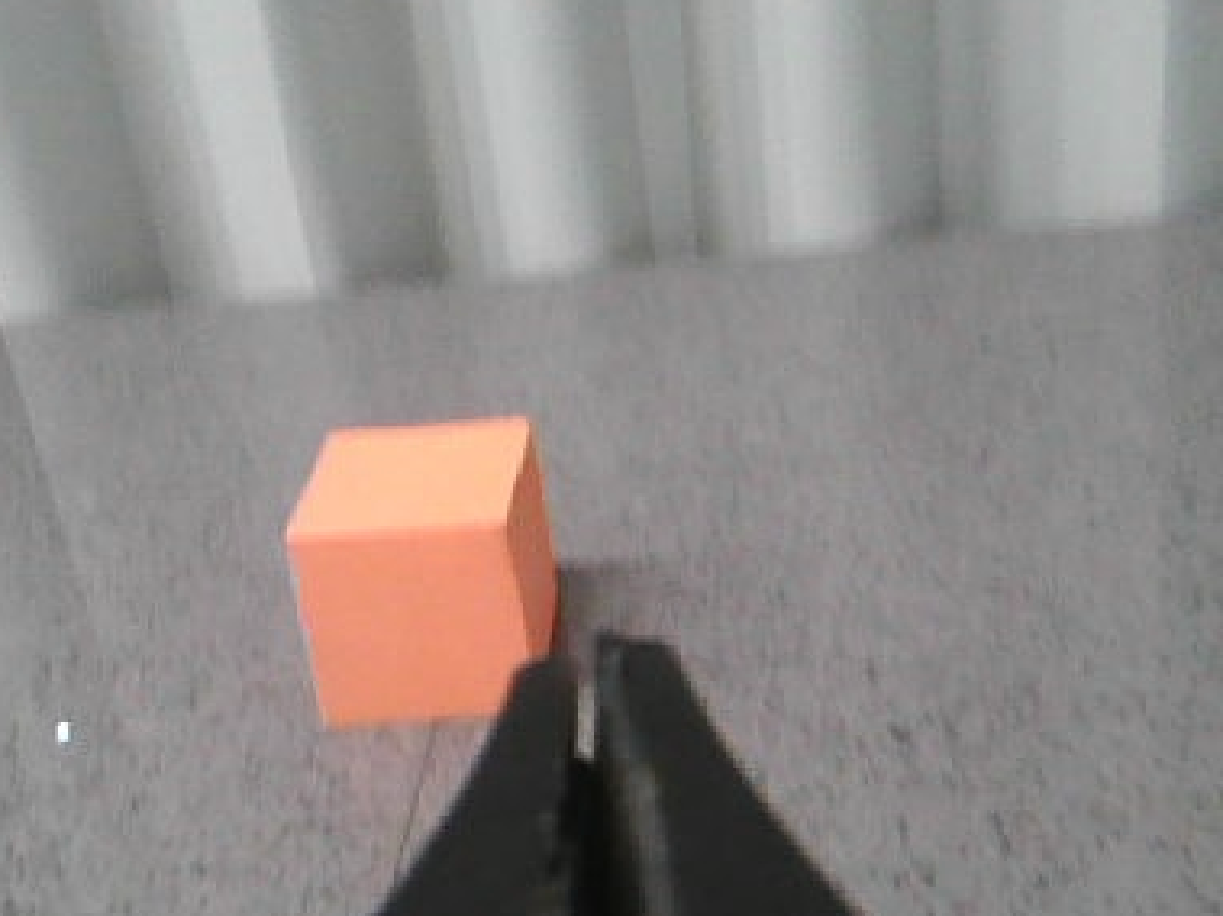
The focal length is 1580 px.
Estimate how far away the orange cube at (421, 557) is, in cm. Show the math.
Physical size: about 8.5 cm
Opposite edges: (409, 425), (437, 721)
Apparent size = sqrt((437 - 409)^2 + (721 - 425)^2) = 297 px
Depth = focal length * physical size / apparent size = 1580 * 8.5 / 297 = 45.2 cm
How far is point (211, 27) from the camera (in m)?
0.724
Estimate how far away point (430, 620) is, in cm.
42.5
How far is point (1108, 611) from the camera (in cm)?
44.7
